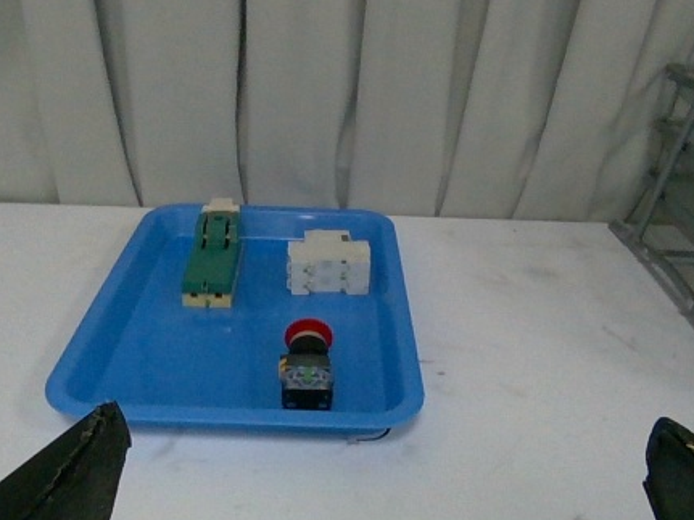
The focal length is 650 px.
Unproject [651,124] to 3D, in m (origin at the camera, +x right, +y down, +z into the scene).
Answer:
(0.321, -0.143, 0.694)

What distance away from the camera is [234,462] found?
42.1 centimetres

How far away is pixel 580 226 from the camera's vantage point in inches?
30.04

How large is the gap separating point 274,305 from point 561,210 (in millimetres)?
371

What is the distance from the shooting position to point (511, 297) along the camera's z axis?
622 mm

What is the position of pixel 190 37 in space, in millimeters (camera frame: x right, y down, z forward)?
(-150, -213, 616)

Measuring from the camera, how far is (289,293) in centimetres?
60.0

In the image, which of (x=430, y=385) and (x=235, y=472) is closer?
(x=235, y=472)

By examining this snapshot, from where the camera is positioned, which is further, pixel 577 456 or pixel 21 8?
pixel 21 8

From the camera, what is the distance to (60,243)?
66.4 centimetres

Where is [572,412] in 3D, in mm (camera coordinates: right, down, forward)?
(169, 115, 486)

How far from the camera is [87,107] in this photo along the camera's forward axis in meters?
0.646

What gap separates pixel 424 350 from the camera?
0.540m

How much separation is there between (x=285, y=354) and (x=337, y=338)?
4.9 cm

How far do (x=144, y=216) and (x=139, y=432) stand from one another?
0.286 m

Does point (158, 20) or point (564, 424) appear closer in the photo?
point (564, 424)

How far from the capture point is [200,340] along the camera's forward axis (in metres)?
0.531

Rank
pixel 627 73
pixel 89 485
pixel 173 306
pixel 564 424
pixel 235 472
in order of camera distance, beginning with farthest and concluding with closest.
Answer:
pixel 627 73
pixel 173 306
pixel 564 424
pixel 235 472
pixel 89 485

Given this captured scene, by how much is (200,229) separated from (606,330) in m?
0.388

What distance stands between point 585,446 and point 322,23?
433 millimetres

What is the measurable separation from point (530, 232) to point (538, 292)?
12.9 cm

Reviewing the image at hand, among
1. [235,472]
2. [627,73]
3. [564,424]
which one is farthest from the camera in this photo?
[627,73]

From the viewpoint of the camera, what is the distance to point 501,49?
0.640 meters
